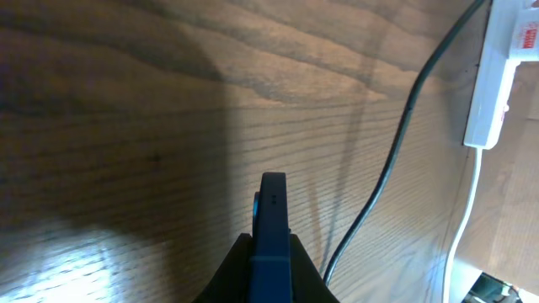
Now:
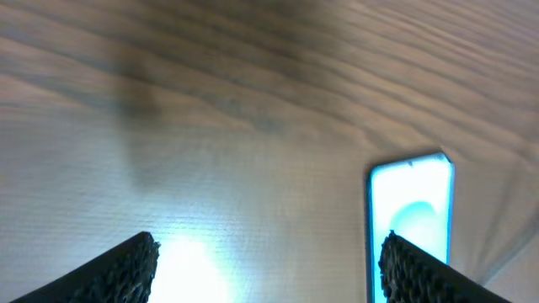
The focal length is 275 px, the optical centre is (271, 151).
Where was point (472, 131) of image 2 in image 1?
[283, 52]
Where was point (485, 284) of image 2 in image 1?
[342, 261]
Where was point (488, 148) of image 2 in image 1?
[316, 79]
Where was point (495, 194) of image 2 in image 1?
[338, 146]
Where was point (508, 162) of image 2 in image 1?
[348, 97]
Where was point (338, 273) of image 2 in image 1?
out of view
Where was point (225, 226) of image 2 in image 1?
out of view
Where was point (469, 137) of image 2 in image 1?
[279, 63]
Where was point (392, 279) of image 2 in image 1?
on the gripper
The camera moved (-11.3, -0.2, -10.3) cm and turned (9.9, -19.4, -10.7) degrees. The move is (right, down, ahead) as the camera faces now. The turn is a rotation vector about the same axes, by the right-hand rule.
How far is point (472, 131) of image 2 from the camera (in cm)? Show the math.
Match in image 1: (283, 52)
Lens distortion: small
Without the rotation = (283, 52) rotated by (-9.9, 19.4, 10.7) degrees = (393, 110)
Shift in x = 393 - 472 = -79 px
Pixels from centre = 393 - 271 = 122 px
Depth = (focal length · move right - pixels from centre · move ahead) / shift = (275 · (-11.3) - 122 · (-10.3)) / (-79) = (-3107.5 - (-1256.6)) / (-79) = -1850.9 / (-79) = 23.4 cm
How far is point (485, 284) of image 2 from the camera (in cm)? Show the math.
Match in image 1: (342, 261)
Lens distortion: small
Without the rotation = (342, 261) rotated by (-9.9, 19.4, 10.7) degrees = (435, 370)
Shift in y = 370 - 284 = 86 px
Pixels from centre = 370 - 151 = 219 px
Depth = (focal length · move down - pixels from centre · move ahead) / shift = (275 · (-0.2) - 219 · (-10.3)) / 86 = (-55 - (-2255.7)) / 86 = 2200.7 / 86 = 25.6 cm
